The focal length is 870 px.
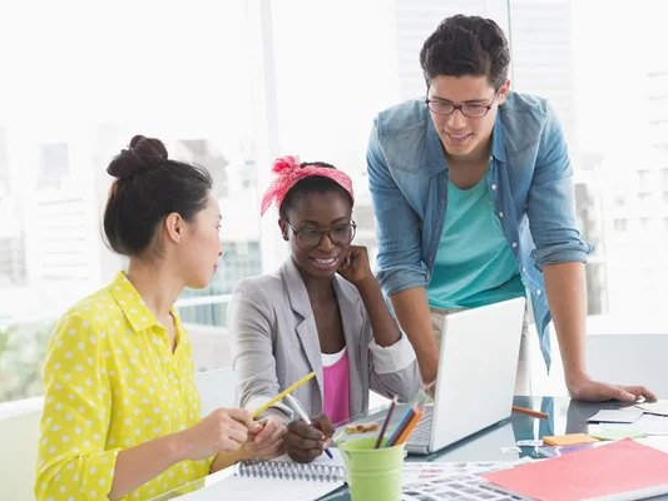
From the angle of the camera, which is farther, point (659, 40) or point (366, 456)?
point (659, 40)

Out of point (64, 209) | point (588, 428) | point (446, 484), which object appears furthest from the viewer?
point (64, 209)

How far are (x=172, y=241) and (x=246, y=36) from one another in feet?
7.63

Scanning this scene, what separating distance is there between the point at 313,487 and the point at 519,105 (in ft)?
3.71

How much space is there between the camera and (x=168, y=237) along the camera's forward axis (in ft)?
5.14

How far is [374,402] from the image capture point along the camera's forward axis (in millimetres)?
2871

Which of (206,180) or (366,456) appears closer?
(366,456)

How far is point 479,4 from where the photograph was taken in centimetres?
362

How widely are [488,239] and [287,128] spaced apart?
2470mm

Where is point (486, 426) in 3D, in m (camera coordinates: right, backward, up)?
(0.27, -1.55, -0.31)

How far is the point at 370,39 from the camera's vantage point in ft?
13.8

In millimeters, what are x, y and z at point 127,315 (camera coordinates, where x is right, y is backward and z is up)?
(-348, -1470, -109)

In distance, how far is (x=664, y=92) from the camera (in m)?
3.58

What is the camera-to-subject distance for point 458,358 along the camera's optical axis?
4.58 ft

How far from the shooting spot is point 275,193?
2.00 meters

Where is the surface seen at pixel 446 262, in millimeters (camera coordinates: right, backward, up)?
(271, -2098, -29)

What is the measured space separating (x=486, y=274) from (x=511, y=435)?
658mm

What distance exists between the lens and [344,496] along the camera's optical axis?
1183 mm

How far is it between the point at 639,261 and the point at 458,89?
7.43 ft

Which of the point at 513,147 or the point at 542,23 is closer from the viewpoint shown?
the point at 513,147

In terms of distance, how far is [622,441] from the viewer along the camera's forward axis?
1361 millimetres

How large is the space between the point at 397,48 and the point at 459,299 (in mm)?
2180

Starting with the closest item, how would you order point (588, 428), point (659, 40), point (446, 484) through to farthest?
point (446, 484), point (588, 428), point (659, 40)
